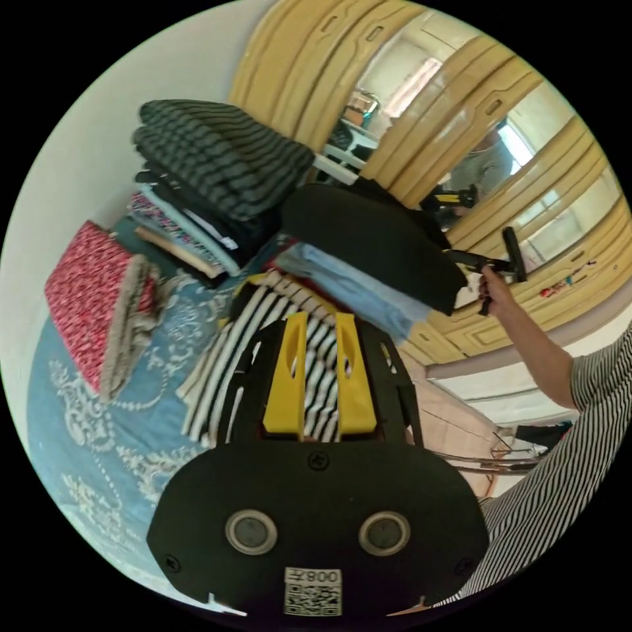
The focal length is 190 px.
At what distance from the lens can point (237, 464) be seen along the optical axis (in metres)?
0.04

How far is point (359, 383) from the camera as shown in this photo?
0.08 m

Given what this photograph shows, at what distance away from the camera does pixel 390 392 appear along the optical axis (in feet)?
0.24

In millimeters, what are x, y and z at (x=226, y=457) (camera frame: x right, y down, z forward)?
(-29, 44, 45)

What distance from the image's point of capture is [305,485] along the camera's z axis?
0.133ft

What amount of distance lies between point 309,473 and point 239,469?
0.071ft

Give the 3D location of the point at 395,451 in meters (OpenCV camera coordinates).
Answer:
(0.025, 0.042, 0.048)

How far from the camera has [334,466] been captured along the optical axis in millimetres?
45

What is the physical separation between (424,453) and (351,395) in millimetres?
37

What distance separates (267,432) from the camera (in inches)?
2.47

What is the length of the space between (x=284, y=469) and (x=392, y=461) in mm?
33

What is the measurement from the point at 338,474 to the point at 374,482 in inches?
0.44

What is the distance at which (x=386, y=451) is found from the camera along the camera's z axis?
48mm

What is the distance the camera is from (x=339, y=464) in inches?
1.79

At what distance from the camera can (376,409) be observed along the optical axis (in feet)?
0.22

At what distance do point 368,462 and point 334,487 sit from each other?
1.3cm

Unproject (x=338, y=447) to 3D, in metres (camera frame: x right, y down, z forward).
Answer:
(0.007, 0.040, 0.050)
